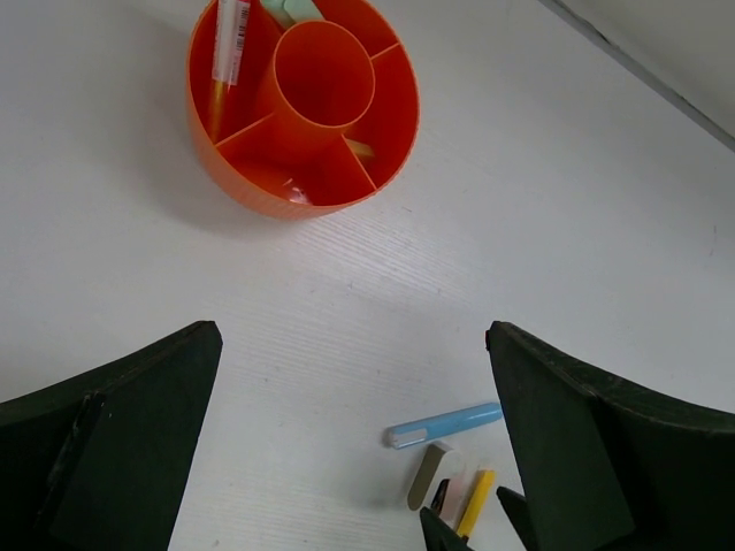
how far away is the spot at pixel column 337, row 351 from the spot at pixel column 599, row 17
[inches] Answer: ~19.0 in
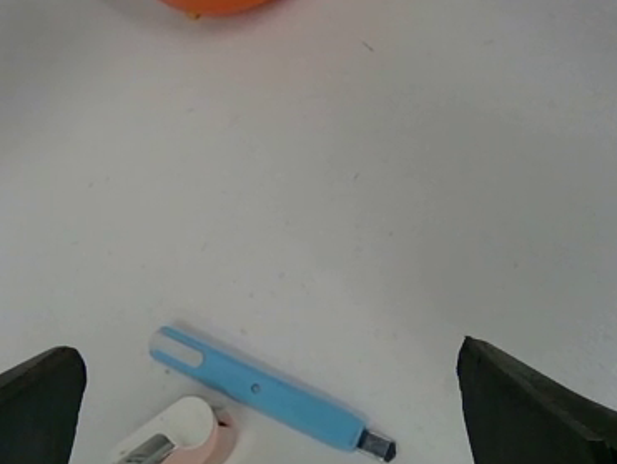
how far away is the spot at pixel column 197, row 421 from the spot at pixel column 459, row 449
[inches] Answer: ~4.9 in
